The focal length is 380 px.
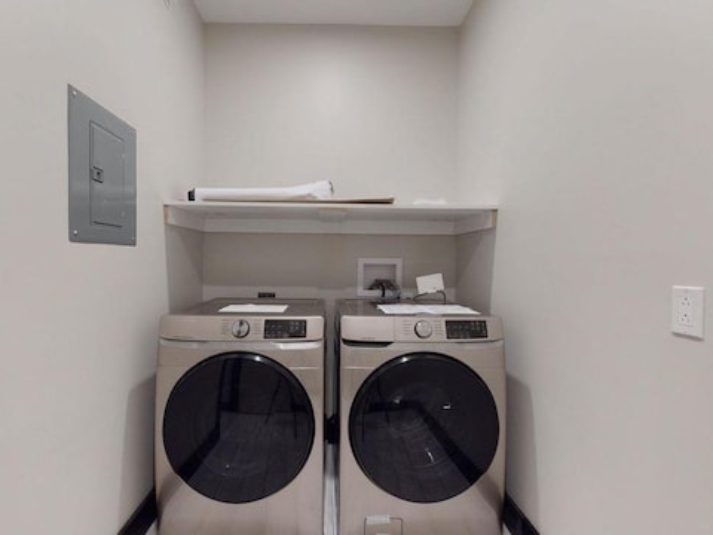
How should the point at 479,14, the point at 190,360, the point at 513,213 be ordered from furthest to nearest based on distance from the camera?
the point at 479,14 → the point at 513,213 → the point at 190,360

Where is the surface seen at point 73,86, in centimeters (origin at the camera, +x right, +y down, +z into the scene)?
(-73, -46, 92)

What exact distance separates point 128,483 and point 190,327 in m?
0.55

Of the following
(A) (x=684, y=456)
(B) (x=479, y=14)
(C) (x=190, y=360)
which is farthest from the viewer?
(B) (x=479, y=14)

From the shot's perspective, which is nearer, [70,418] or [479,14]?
[70,418]

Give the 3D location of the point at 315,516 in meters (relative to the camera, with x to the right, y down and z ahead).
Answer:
(-0.14, 0.83, 1.27)

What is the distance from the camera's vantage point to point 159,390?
1190 millimetres

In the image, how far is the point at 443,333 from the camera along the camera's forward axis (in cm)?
130

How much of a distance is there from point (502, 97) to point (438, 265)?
869 millimetres

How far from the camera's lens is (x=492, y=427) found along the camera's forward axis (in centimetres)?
130

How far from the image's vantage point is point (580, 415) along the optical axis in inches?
43.7

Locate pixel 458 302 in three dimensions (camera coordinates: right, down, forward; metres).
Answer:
(0.54, 0.19, 2.08)

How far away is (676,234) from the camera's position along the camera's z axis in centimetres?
83

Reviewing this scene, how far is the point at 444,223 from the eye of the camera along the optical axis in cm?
209

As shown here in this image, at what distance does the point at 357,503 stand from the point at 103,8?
67.8 inches

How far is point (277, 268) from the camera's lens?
2.02 metres

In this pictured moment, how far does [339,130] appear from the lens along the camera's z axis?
2.04 m

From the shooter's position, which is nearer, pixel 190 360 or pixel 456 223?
pixel 190 360

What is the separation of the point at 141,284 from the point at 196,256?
595 millimetres

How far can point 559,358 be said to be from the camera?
121cm

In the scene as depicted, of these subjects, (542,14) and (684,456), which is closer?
(684,456)

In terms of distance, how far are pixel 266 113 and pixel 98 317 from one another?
1386 millimetres

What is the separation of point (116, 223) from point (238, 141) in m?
1.03
